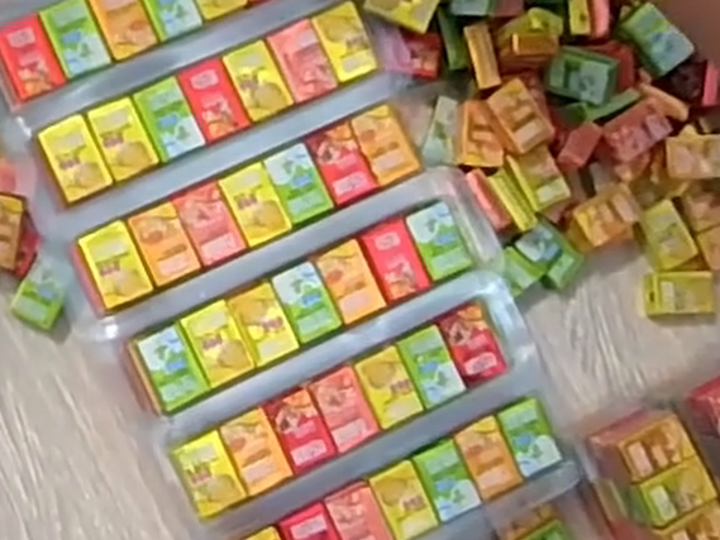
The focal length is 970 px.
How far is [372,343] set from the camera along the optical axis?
1.117ft

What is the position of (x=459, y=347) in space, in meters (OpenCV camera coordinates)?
(0.033, 0.027, 0.349)

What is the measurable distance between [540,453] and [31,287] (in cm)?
19.1

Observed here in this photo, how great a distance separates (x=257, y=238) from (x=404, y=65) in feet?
0.327

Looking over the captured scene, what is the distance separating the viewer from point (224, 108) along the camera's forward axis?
13.19 inches

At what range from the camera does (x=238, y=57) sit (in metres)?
0.340

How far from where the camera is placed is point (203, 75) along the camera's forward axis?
33.4 cm

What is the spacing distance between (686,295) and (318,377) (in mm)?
168

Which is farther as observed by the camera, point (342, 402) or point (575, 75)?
point (575, 75)

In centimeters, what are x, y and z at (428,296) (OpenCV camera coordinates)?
(2.3, 1.0, 34.8)

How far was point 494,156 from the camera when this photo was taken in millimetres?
391

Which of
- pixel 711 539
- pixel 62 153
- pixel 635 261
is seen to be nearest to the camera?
pixel 62 153

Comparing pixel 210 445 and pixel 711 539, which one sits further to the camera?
pixel 711 539

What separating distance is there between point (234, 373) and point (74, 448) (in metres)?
0.074

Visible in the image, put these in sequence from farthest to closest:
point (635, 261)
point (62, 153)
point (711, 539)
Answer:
point (635, 261)
point (711, 539)
point (62, 153)

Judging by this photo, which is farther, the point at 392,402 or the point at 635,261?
the point at 635,261

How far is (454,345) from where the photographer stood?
0.349 m

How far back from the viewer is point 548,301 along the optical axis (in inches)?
16.17

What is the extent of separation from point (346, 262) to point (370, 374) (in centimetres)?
4.0

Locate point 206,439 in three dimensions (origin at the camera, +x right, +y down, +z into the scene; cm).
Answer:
(-5.1, 5.6, 31.8)

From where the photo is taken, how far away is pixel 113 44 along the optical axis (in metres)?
0.327

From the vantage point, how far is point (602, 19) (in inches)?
16.08

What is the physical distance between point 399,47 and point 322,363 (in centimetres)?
13.1
